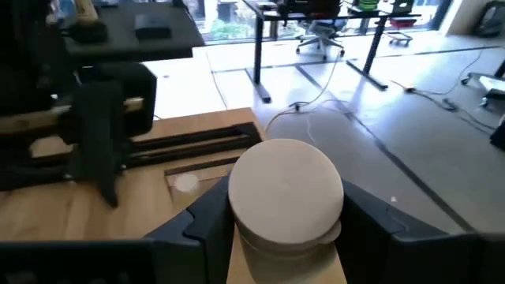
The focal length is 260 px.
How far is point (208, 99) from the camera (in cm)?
246.3
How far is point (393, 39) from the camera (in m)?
4.008
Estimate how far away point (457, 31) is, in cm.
430.5
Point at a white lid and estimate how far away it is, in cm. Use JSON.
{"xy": [286, 190], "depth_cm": 8.3}
